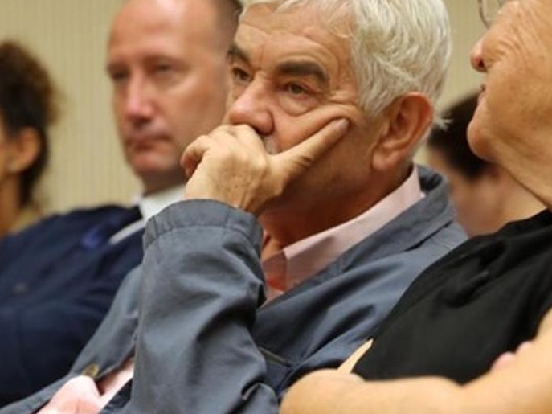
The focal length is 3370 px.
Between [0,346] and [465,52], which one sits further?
[465,52]

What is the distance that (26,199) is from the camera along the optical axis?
306 inches

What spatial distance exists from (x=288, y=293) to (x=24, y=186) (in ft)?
12.6

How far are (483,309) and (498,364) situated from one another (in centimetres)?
26

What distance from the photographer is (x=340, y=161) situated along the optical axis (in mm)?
4136

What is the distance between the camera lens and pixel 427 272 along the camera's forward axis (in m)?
3.36

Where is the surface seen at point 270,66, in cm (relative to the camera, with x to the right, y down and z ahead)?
(-1, -17, 408)

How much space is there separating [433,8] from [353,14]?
164mm

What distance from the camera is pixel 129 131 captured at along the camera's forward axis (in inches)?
242

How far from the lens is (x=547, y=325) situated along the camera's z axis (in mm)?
2682

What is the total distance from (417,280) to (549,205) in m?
0.19

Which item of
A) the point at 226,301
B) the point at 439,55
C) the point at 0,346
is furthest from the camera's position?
the point at 0,346

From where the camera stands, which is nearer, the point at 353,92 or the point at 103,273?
the point at 353,92

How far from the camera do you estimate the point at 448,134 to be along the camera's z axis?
25.8ft

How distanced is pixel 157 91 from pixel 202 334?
263 centimetres

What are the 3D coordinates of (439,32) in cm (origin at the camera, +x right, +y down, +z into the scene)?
(20, -22, 423)

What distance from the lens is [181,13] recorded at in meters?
6.12

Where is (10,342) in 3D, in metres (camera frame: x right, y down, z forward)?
(-0.42, 0.21, 5.33)

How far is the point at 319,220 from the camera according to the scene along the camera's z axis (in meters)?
4.23

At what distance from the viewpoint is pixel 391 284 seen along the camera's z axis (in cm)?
382

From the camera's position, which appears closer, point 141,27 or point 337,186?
point 337,186

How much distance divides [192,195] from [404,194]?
526 mm

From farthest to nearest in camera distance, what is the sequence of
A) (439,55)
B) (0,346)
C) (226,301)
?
(0,346) → (439,55) → (226,301)
